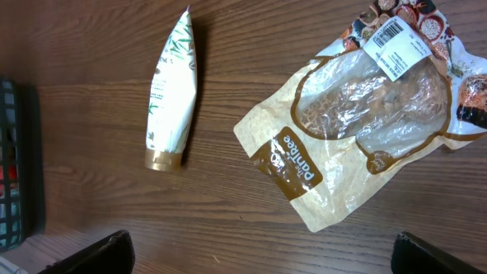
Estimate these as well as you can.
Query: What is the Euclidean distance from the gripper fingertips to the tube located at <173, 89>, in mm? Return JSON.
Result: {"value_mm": 294}
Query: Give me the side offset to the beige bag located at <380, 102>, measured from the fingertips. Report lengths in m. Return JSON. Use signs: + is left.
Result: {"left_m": -0.108}
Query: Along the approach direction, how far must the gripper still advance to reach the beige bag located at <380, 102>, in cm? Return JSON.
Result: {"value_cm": 16.7}
